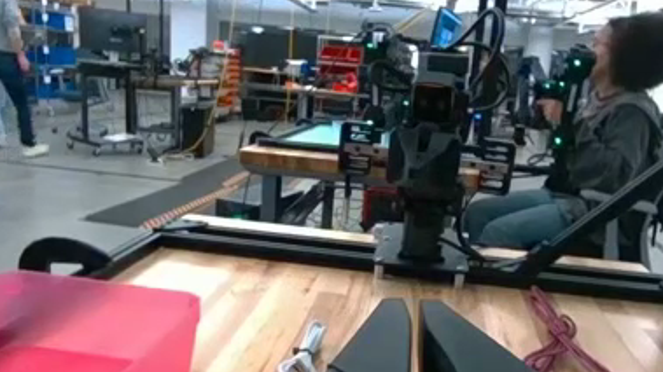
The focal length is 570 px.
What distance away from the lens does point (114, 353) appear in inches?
19.23

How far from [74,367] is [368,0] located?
4444 mm

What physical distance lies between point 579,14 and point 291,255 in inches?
166.76

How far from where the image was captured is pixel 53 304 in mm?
500

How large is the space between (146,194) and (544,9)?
3.307 meters

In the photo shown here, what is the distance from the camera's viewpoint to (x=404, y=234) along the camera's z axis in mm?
739

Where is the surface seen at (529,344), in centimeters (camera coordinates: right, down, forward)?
(20.2, 16.3, 55.4)

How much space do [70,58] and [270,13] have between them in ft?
5.838

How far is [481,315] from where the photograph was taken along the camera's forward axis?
0.623m

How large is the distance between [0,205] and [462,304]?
3.847 m

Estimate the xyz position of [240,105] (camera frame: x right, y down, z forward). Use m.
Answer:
(-0.770, -0.683, 5.024)

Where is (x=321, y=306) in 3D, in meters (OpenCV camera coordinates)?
(-0.011, 0.135, 0.625)

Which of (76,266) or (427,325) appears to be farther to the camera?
(76,266)

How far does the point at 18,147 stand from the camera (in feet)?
17.124

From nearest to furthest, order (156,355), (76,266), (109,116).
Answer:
(156,355), (76,266), (109,116)

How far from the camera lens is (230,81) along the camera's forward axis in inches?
195.86

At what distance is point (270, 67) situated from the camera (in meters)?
4.873

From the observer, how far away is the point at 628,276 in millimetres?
736

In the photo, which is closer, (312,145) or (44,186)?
(312,145)

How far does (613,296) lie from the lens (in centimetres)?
69.8

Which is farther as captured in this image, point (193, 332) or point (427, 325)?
point (193, 332)

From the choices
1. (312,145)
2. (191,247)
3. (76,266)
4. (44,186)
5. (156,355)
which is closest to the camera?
(156,355)

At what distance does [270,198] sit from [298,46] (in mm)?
3037
